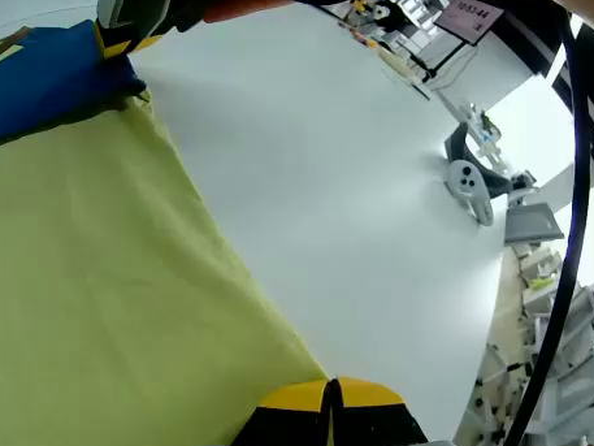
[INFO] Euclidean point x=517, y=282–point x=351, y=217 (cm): 461.3
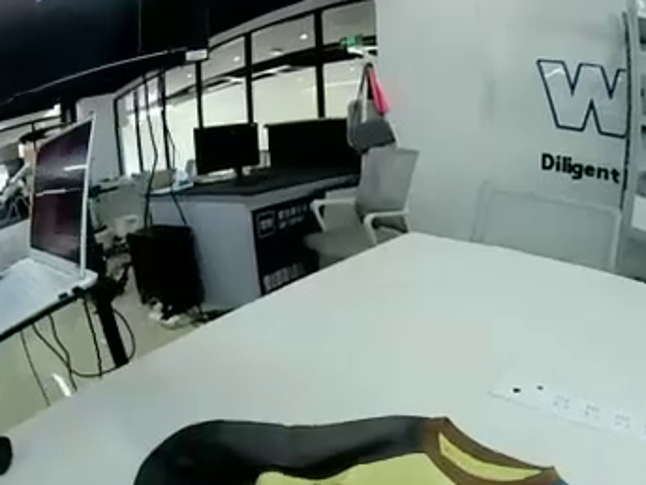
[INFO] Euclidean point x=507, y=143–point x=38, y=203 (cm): 250.0
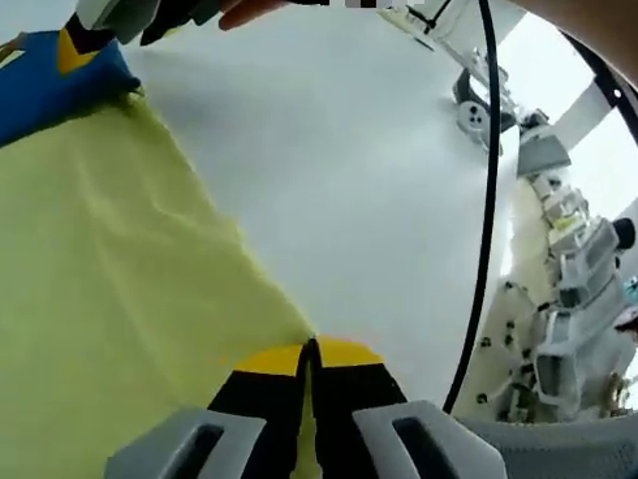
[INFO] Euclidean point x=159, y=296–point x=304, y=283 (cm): 7.1
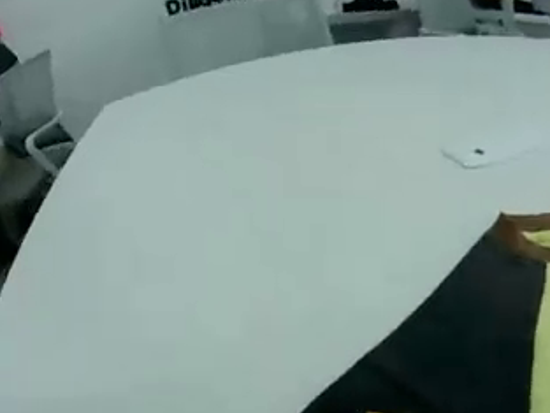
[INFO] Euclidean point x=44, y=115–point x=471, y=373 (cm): 189.1
